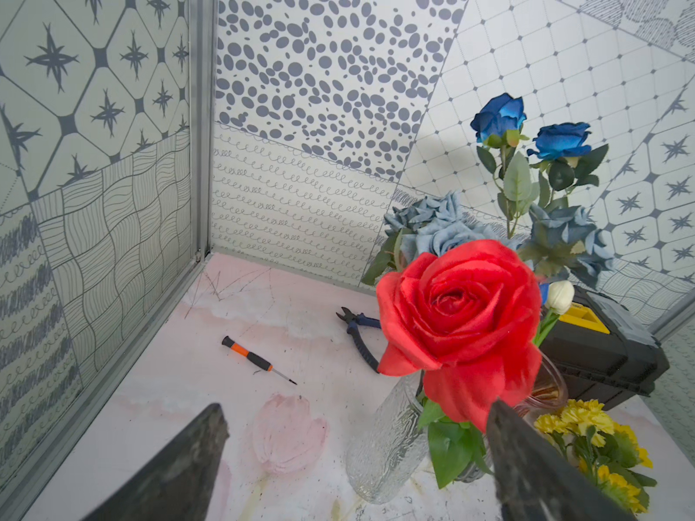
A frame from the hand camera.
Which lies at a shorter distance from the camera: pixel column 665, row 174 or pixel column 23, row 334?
pixel column 23, row 334

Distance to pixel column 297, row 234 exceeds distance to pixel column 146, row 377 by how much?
247 mm

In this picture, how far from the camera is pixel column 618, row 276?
698 mm

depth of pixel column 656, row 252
657 mm

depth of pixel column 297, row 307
627 mm

